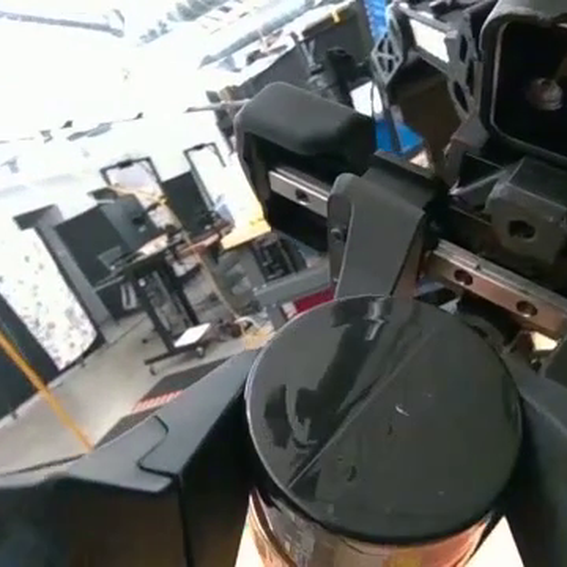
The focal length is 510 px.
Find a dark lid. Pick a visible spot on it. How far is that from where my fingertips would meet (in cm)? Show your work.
Where the fingertips would meet: pixel (372, 377), depth ≈ 11.0 cm
Dark lid: pixel (381, 392), depth ≈ 8.3 cm
Forward = object depth - fingertip depth = 8.3 - 11.0 = -2.7 cm
Right of the fingertips ≈ -0.1 cm
Down from the fingertips ≈ -0.2 cm
Total distance = √(forward² + right² + down²) = √((-2.7)² + (-0.1)² + (-0.2)²) = 2.7 cm
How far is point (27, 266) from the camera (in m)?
5.490
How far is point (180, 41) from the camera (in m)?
4.796
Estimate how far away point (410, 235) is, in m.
0.128
